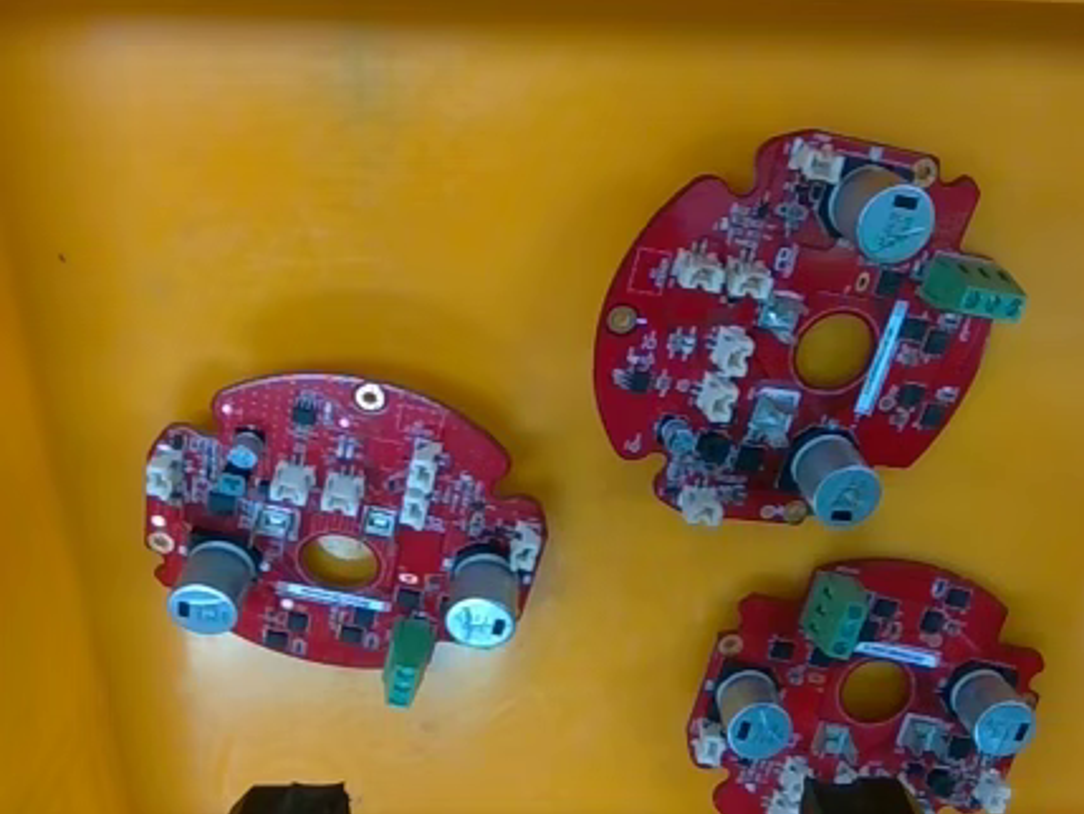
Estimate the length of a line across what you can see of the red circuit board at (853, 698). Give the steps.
True size: about 9.5 cm
Edge pixels: (689, 731), (1041, 662)
Size in pixels = sqrt((1041 - 689)^2 + (731 - 662)^2) = 359 px
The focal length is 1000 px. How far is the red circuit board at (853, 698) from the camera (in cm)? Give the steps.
Distance = focal length * true size / size in pixels = 1000 * 9.5 / 359 = 26.5 cm
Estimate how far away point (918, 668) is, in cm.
26.0
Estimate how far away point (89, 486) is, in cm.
23.6
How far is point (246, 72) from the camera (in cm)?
19.9
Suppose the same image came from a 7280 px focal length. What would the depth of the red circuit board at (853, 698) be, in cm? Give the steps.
Distance = focal length * true size / size in pixels = 7280 * 9.5 / 359 = 192.6 cm
